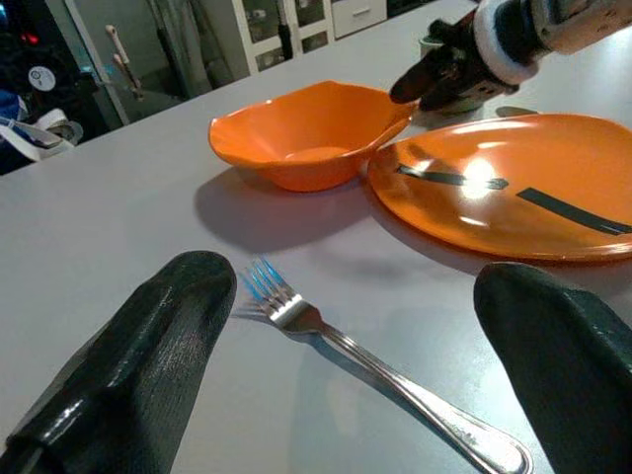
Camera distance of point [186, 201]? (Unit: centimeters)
roughly 40.1 cm
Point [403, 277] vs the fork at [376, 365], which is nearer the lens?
the fork at [376, 365]
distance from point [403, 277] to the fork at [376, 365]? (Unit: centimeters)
roughly 7.1 cm
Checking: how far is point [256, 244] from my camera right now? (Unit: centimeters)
roughly 32.3 cm
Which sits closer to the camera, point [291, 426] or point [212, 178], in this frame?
point [291, 426]
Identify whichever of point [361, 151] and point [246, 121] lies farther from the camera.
point [246, 121]
